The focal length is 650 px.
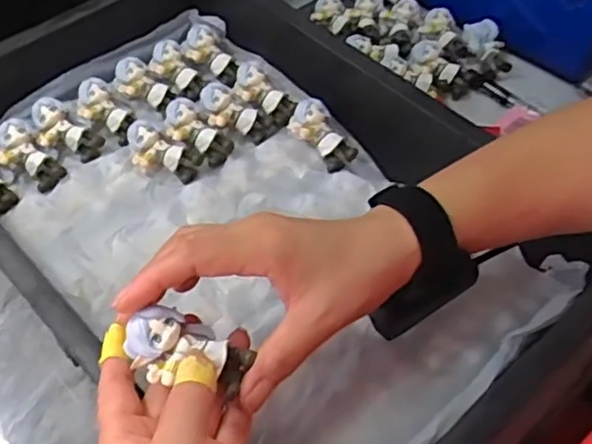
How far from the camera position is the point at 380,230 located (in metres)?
0.35

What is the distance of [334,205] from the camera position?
0.50 m

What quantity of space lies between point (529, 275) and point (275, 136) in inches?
8.85

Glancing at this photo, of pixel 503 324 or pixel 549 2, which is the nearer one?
pixel 503 324

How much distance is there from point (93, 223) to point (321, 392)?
0.710 ft

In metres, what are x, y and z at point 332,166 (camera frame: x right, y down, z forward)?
(0.028, -0.043, 0.520)

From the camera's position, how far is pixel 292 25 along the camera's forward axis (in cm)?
53.8

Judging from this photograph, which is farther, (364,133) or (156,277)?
(364,133)

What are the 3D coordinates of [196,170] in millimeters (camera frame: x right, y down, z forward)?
(-80, -41, 519)

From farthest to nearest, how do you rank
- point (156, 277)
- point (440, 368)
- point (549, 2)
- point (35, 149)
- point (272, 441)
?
point (549, 2), point (35, 149), point (440, 368), point (272, 441), point (156, 277)

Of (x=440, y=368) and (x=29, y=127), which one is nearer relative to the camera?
(x=440, y=368)

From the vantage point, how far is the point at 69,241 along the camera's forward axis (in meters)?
0.47

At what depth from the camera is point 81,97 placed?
0.54 m

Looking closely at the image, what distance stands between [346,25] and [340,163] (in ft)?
0.60

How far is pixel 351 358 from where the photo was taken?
0.41 metres

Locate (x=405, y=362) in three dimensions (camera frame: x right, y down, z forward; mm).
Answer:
(71, 92, 421)

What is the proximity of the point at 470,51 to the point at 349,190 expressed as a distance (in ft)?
0.67

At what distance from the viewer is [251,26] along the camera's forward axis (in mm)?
571

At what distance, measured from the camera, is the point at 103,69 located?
0.57m

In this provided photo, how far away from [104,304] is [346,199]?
0.20 meters

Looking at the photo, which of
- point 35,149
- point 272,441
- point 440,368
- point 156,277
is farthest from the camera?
point 35,149

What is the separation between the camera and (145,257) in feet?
1.53

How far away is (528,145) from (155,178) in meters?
0.28
